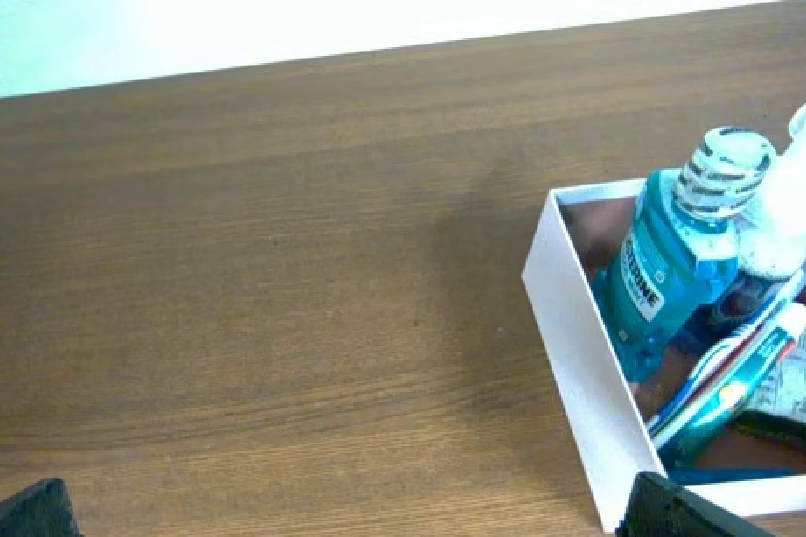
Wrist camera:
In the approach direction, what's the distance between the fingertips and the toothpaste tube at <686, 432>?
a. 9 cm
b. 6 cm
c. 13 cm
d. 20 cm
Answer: d.
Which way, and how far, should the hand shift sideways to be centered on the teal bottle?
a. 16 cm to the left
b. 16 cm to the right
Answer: b.
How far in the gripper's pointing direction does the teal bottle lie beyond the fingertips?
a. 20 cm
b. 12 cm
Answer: a.
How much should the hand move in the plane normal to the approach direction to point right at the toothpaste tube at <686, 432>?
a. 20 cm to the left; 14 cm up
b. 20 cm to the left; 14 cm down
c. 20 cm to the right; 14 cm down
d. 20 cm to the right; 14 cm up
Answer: c.
